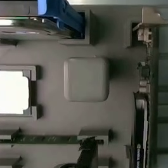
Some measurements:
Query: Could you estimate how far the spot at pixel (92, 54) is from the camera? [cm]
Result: Roughly 30 cm from the viewpoint.
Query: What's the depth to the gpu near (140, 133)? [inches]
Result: That's 9 in.
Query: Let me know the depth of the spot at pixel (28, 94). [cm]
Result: Close to 30 cm.
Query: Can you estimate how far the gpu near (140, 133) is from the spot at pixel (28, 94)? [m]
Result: Approximately 0.14 m.
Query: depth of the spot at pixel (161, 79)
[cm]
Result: 30 cm.
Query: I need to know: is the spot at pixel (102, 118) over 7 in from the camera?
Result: yes
